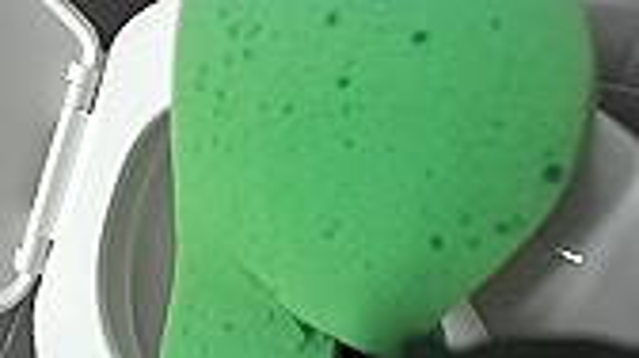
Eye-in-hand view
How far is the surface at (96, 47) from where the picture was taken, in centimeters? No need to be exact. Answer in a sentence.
The distance from the camera to the surface at (96, 47) is 31 centimeters.

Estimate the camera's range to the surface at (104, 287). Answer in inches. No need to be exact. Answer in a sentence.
The estimated depth of the surface at (104, 287) from the camera is 11 inches.

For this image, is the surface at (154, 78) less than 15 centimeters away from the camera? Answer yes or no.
no

